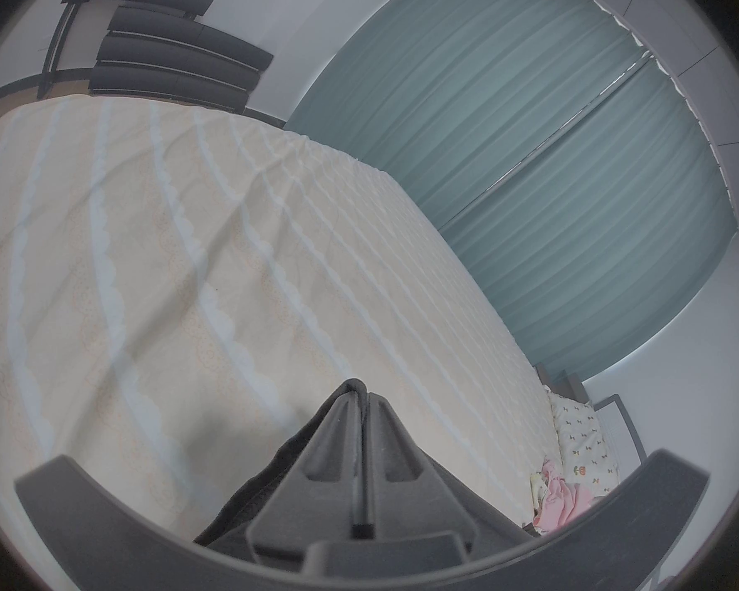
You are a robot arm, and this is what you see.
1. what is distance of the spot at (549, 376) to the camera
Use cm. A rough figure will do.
131 cm
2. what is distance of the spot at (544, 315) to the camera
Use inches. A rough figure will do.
51 in
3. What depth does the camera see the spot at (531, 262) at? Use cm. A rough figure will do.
122 cm
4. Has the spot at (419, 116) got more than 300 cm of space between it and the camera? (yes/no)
no
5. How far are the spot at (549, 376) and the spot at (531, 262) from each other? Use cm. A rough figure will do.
90 cm
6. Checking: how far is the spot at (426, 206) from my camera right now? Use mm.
1407 mm
